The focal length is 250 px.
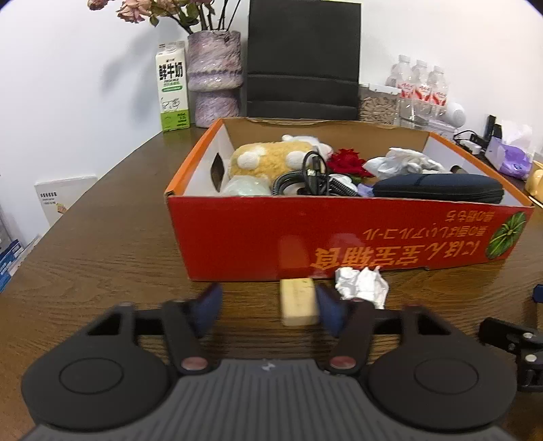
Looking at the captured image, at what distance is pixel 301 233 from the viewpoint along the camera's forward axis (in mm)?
149

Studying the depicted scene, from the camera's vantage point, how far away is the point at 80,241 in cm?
21.6

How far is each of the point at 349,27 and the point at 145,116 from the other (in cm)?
60.7

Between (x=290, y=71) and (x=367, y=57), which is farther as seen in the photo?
(x=367, y=57)

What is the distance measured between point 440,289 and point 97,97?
3.071 ft

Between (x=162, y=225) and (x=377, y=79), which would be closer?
(x=162, y=225)

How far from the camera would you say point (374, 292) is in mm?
152

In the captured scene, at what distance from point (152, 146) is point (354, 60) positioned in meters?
0.48

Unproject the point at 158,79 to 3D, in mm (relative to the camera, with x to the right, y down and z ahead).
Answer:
(-270, -357, 494)

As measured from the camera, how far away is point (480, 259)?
180mm

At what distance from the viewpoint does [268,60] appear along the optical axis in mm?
476

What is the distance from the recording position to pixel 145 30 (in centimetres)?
48.9

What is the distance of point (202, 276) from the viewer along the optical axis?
17.3 centimetres

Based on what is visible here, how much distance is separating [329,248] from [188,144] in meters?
0.41

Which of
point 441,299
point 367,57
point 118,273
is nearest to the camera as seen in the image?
point 441,299

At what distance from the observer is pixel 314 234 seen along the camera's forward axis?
150 mm

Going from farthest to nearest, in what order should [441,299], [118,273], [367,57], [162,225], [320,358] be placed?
[367,57] > [162,225] > [118,273] > [441,299] > [320,358]

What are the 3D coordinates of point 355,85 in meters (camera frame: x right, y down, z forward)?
(0.194, -0.322, 0.491)

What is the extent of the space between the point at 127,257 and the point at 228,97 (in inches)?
18.65

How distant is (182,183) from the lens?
152mm

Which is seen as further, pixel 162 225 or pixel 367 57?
pixel 367 57

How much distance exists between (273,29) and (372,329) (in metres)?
0.59

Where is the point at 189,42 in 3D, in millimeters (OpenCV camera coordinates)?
(-184, -423, 449)
